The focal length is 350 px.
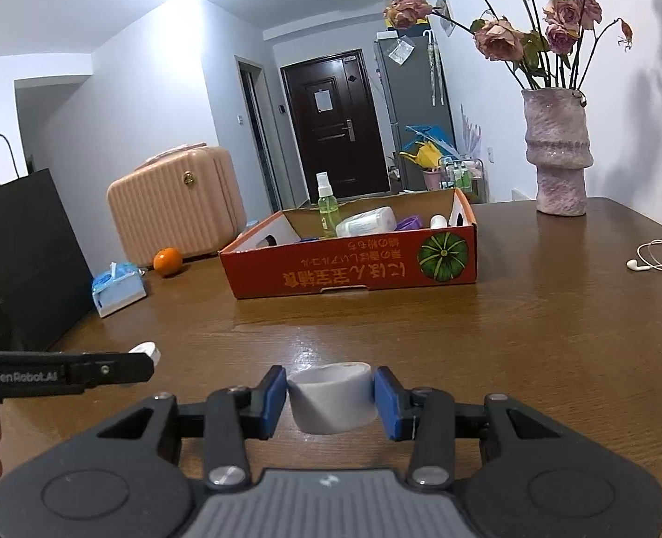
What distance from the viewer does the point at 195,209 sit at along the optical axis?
68.8 centimetres

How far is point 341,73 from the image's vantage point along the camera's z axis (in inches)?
171.37

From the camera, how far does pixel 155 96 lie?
2640mm

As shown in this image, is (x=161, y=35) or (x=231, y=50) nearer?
(x=161, y=35)

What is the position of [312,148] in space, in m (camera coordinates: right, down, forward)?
(-0.273, -1.759, 4.864)

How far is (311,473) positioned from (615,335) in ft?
1.039

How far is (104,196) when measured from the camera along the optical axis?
122.62 inches

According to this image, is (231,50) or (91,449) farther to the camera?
(231,50)

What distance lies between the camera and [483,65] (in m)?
1.470

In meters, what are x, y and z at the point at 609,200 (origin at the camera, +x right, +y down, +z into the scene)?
(0.637, -0.171, 0.594)

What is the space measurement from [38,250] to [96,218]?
349.0cm

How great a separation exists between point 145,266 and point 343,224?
50.7 cm

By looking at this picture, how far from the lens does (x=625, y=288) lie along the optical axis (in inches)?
11.46

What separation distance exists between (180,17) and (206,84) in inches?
30.63

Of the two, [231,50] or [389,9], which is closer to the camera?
[389,9]

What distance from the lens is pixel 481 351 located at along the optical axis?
0.271 metres

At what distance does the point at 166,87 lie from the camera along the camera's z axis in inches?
102.31

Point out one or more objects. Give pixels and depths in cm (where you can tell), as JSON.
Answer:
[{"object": "black paper bag", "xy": [22, 255]}, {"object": "white tape roll", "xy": [330, 397], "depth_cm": 12.8}, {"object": "box", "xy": [353, 271], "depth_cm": 41.3}]
